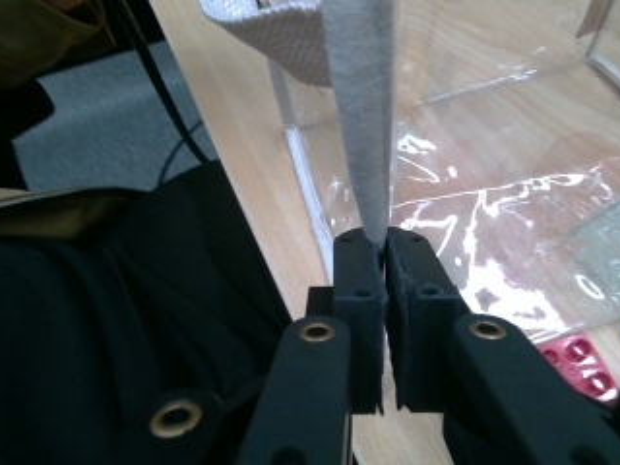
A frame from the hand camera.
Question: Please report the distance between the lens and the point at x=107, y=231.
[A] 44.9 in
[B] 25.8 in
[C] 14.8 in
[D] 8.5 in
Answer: [C]

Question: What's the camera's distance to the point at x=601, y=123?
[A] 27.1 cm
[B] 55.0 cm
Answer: [A]

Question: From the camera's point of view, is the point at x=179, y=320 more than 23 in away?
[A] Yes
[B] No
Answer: [B]

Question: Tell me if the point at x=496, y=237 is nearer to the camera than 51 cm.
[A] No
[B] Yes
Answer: [B]

